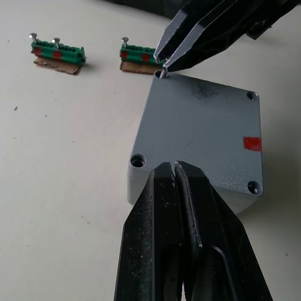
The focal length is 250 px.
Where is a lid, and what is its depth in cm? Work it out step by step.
Pixel: (199, 134)
Opposite edges: (142, 118), (261, 147)
Span in pixels = sqrt((261 - 142)**2 + (147 - 118)**2) = 122 px
Real span ~ 7.0 cm
Distance = focal length * real span / span in pixels = 250 * 7.0 / 122 = 14.3 cm
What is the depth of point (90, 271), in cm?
15.3
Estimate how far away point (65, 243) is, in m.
0.159
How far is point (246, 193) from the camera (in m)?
0.127
